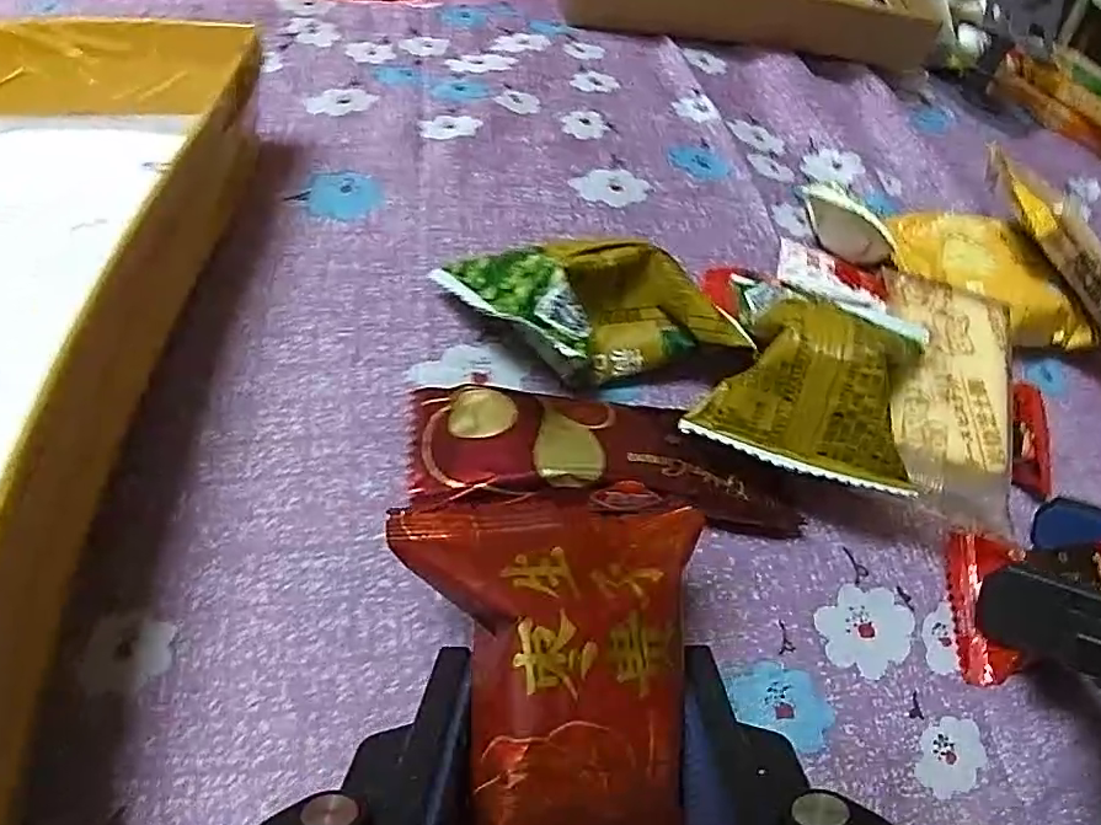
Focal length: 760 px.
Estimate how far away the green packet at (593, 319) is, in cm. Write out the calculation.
Actual size ≈ 3.4 cm
Edges: (578, 240), (605, 381)
Apparent size = √((605 - 578)² + (381 - 240)²) = 144 px
Depth = focal length × actual size / apparent size = 760 × 3.4 / 144 = 17.9 cm
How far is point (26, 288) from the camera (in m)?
0.158
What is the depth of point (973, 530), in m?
0.166
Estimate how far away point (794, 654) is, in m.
0.150
